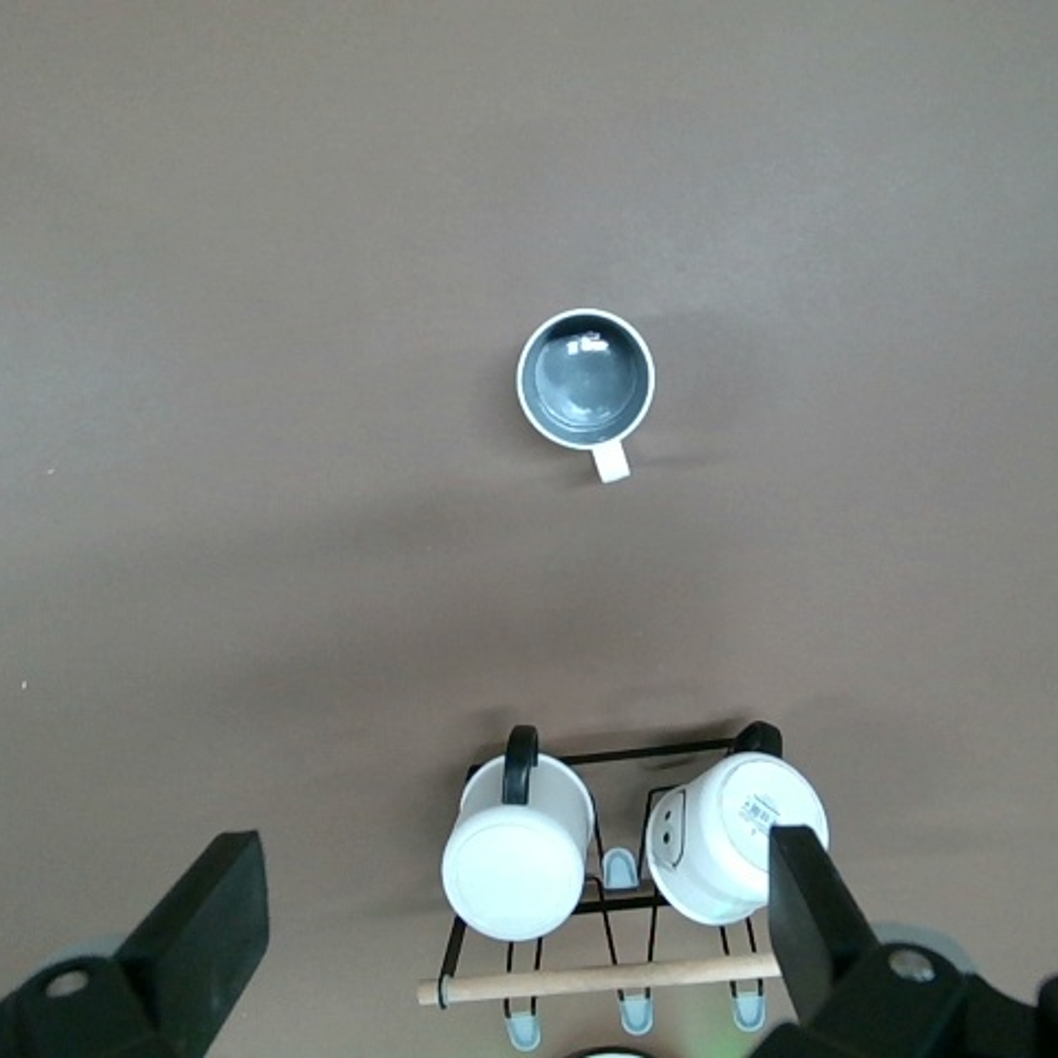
Input: I'm about to grab the cup seen at x=585, y=380. How wide is it in millimetres? No need to be exact. Just the number.
Output: 88
Input: depth from camera for the cup seen at x=585, y=380
Measure in millimetres. No need to be exact. Just the number.
Output: 593
